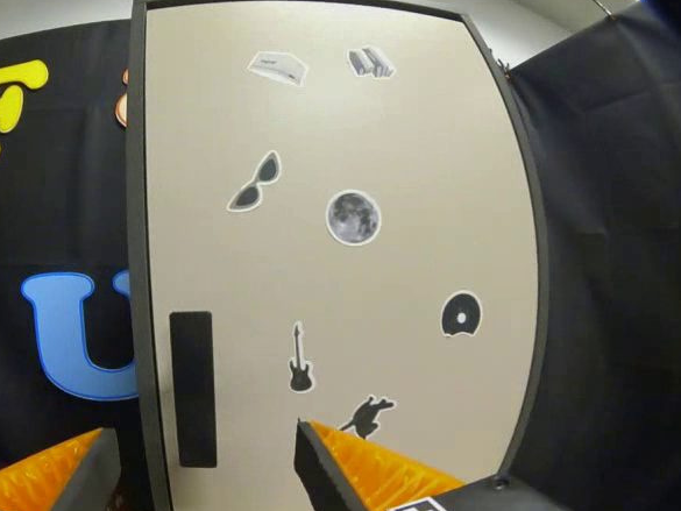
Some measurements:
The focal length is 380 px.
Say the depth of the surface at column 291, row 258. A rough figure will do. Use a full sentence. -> The surface at column 291, row 258 is at a depth of 30 centimetres.
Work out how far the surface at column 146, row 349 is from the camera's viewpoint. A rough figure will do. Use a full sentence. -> Judging by eye, the surface at column 146, row 349 is 27 centimetres from the camera.
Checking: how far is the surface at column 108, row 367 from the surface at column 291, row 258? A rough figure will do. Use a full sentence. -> The Euclidean distance from the surface at column 108, row 367 to the surface at column 291, row 258 measures 57 centimetres.
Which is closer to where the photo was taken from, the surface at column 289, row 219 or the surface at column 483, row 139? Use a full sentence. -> Between the surface at column 289, row 219 and the surface at column 483, row 139, the one more in the foreground is the surface at column 289, row 219.
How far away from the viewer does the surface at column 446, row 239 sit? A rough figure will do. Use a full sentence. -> The z-distance from the camera to the surface at column 446, row 239 is 33 centimetres.
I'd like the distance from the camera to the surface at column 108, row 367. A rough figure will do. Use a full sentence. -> The range from the camera to the surface at column 108, row 367 is 61 centimetres.
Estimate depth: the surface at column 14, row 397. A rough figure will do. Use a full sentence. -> Measured from the camera, the surface at column 14, row 397 is 52 centimetres away.
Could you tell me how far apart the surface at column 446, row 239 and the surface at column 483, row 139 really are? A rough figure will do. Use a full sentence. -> Between the surface at column 446, row 239 and the surface at column 483, row 139, the distance is 12 centimetres.
